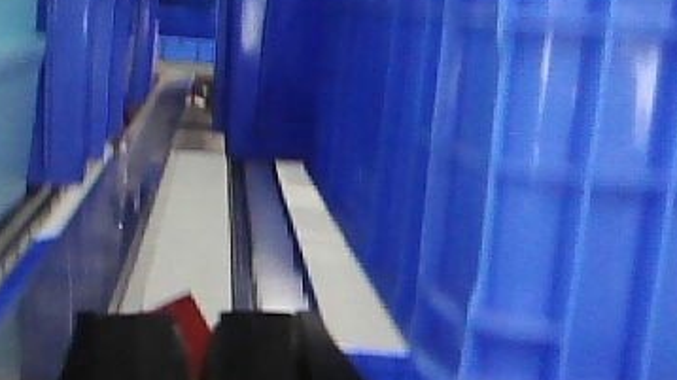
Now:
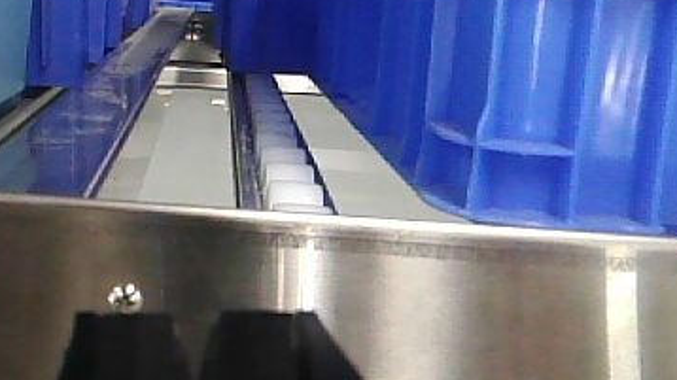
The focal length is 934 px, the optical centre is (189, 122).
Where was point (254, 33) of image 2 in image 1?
[253, 124]
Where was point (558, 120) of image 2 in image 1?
[547, 303]
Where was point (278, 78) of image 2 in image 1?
[276, 171]
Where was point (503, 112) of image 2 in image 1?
[494, 293]
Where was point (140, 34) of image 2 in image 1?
[142, 121]
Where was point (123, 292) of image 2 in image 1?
out of view
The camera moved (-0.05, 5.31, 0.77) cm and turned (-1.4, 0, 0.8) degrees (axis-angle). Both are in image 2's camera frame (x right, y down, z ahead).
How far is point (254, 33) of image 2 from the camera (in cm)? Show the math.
In image 1: (253, 124)
Lens distortion: small
Without the rotation = (253, 124) rotated by (1.4, 0, -0.8) degrees = (253, 100)
Shift in y = 100 - 33 = 67 px
Pixels from centre = 100 - 122 = -22 px
Depth = (focal length * move down - pixels from centre * move ahead) / shift = (934 * 5.31 - (-22) * 0.77) / 67 = (4959.54 - (-16.94)) / 67 = 4976.48 / 67 = 74.3 cm
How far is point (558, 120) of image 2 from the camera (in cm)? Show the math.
In image 1: (547, 303)
Lens distortion: small
Without the rotation = (547, 303) rotated by (1.4, 0, -0.8) degrees = (548, 274)
Shift in y = 274 - 120 = 154 px
Pixels from centre = 274 - 122 = 152 px
Depth = (focal length * move down - pixels from centre * move ahead) / shift = (934 * 5.31 - 152 * 0.77) / 154 = (4959.54 - 117.04) / 154 = 4842.5 / 154 = 31.4 cm
